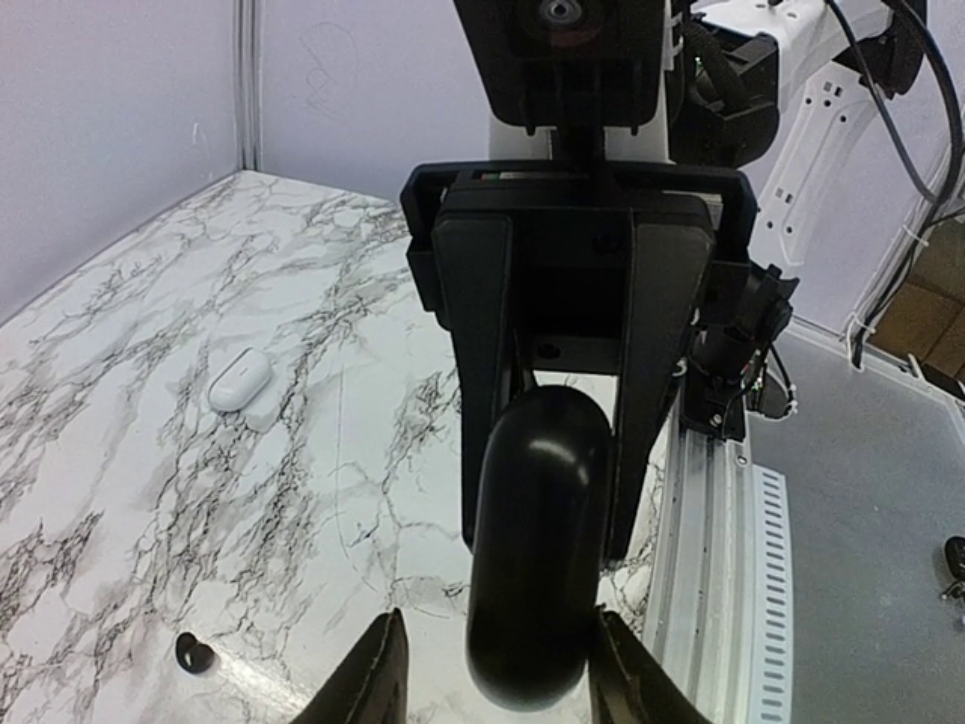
Operator: Could you tell me the side and height adjustment to line the gripper up with the charging case at column 536, row 558?
Robot: Right 0.7 centimetres / up 2.3 centimetres.
